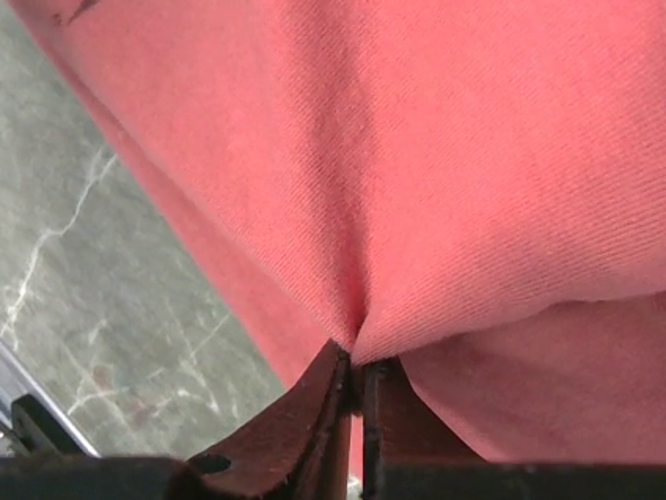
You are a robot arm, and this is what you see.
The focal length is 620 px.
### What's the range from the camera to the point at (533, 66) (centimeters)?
approx. 9.2 centimeters

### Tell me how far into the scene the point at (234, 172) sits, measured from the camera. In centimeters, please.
approx. 14.6 centimeters

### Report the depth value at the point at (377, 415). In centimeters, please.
approx. 9.2 centimeters

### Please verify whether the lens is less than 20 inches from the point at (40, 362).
yep

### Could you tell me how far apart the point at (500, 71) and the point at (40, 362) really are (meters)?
approx. 0.305 meters

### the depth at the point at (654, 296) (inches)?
approx. 3.9 inches

